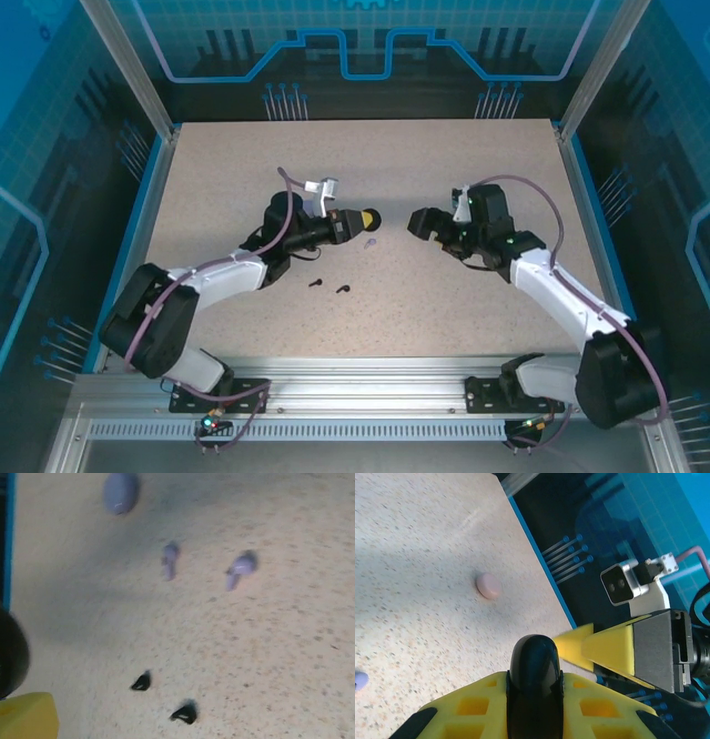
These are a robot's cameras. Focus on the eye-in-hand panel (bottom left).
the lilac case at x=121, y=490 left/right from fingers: 8.9 centimeters left
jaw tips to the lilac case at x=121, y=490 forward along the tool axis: 31.0 centimeters
